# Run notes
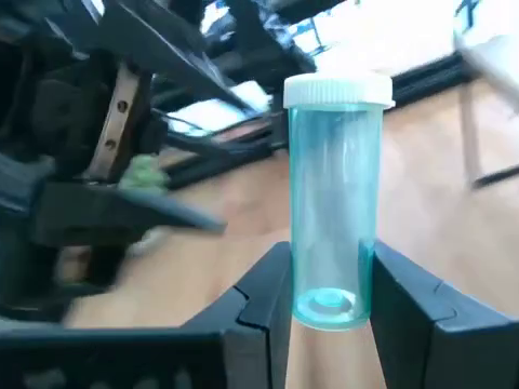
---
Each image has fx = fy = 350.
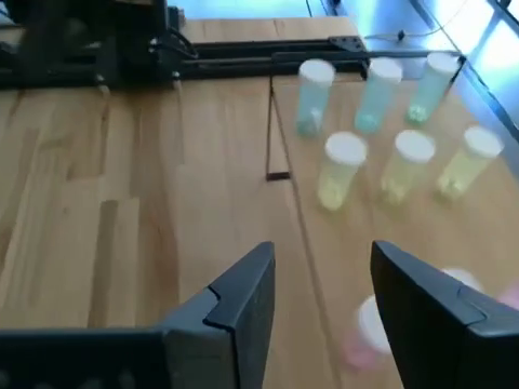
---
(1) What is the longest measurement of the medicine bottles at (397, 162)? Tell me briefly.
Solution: The longest visible dimension of the medicine bottles at (397, 162) is 53 mm.
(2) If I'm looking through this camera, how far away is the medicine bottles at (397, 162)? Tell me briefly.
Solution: The medicine bottles at (397, 162) lies at roughly 240 mm from the camera.
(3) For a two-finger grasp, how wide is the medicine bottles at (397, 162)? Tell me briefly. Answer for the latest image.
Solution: A gripper closing on the medicine bottles at (397, 162) needs an opening of about 23 mm.
